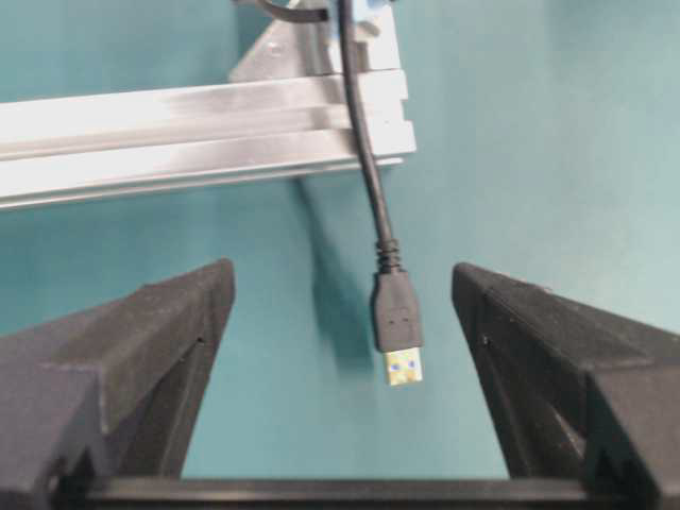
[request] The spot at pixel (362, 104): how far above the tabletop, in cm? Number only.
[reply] 3.1
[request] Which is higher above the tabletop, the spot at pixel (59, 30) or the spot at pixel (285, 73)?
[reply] spot at pixel (285, 73)
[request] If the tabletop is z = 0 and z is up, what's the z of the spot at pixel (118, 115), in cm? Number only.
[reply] 2.7
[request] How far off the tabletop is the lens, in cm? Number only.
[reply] 25.3
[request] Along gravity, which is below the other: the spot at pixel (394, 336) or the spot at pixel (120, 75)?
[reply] spot at pixel (120, 75)
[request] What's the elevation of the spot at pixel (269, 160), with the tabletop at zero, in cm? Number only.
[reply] 2.7
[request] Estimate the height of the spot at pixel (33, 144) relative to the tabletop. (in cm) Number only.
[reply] 2.6
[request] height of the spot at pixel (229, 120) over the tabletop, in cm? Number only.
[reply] 2.7
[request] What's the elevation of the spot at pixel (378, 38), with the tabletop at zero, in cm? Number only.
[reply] 3.1
